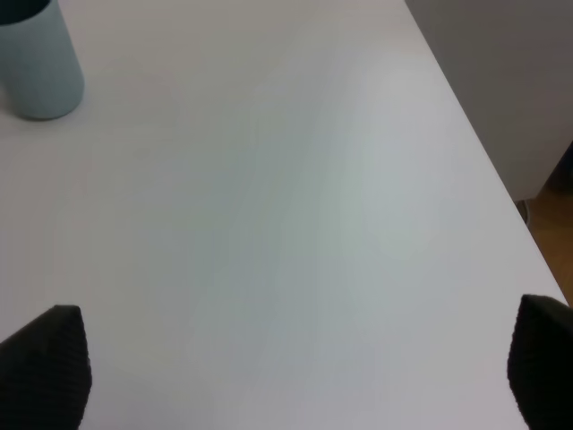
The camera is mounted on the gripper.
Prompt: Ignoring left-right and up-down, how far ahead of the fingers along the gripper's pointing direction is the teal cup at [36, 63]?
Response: ~335 mm.

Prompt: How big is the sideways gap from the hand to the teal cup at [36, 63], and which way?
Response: Left: 183 mm.

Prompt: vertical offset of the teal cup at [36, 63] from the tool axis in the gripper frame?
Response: Up: 19 mm.

